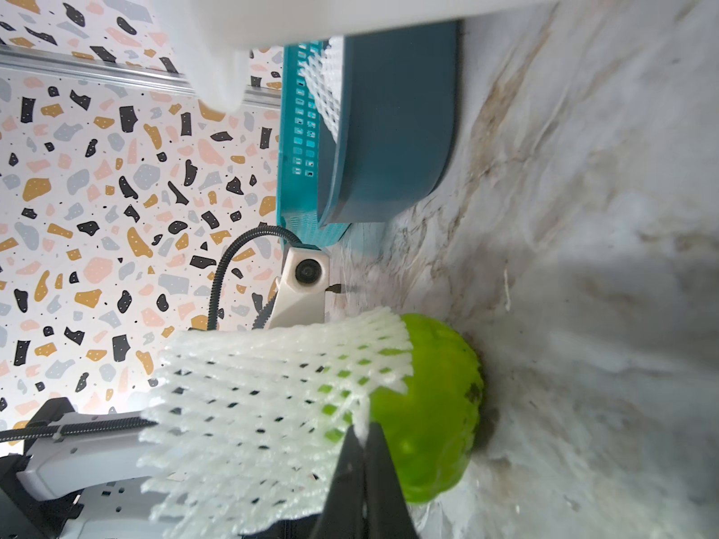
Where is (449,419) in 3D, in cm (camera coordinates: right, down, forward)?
(3.5, 5.4, 11.6)

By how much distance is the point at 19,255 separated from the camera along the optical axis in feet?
2.237

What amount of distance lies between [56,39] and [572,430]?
98.4cm

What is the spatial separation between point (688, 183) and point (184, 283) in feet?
2.759

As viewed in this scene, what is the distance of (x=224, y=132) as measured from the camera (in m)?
0.753

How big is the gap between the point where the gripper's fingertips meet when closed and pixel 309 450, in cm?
2.7

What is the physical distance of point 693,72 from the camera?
65mm

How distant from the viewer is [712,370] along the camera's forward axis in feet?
0.198

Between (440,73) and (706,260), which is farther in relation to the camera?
(440,73)

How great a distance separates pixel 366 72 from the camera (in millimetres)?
137

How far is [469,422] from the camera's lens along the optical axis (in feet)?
0.395

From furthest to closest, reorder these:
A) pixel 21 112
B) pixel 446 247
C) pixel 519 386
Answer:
1. pixel 21 112
2. pixel 446 247
3. pixel 519 386

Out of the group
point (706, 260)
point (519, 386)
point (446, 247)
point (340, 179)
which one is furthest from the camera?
point (446, 247)

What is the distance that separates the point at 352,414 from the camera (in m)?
0.106

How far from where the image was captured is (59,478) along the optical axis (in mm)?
298

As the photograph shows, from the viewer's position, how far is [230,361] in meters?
0.113

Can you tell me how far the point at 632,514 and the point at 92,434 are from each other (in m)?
0.421

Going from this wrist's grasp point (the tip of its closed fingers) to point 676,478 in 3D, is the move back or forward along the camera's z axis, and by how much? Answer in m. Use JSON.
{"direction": "back", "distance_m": 0.030}

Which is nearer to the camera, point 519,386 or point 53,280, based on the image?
point 519,386

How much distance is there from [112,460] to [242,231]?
53.4 centimetres

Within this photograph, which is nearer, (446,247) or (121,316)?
(446,247)

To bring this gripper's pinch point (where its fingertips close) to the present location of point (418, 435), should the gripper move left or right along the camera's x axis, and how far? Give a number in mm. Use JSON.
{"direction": "right", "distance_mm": 19}

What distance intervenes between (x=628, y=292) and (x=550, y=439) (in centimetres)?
5.2

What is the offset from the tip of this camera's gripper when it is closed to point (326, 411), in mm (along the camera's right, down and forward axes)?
(-14, -3, 13)

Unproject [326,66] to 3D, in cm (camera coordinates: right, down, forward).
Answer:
(-2.6, -15.4, 24.5)

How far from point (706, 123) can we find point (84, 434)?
0.464 m

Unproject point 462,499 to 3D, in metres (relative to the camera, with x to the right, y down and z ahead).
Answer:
(0.050, 0.104, 0.146)
